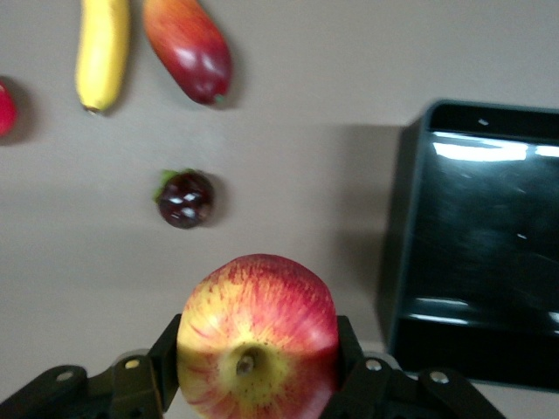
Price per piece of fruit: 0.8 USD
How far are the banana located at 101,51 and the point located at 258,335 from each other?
Around 33.9 cm, point to point.
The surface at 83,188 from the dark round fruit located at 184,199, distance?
Approximately 14.3 cm.
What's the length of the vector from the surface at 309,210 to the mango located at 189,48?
~20.4 cm
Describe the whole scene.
A black gripper at the bottom of the view has a red and yellow apple between its jaws. Beyond it, a yellow banana-shaped item, a red and orange mango-like fruit, a small dark round fruit and part of a red object rest on a pale grey surface. A glossy black box sits on the right, reflecting bright light.
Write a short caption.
A robot gripper holds a red and yellow apple above a pale surface with other fruit and a black box.
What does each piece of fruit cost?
0.8 USD
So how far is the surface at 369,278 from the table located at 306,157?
~15.8 cm
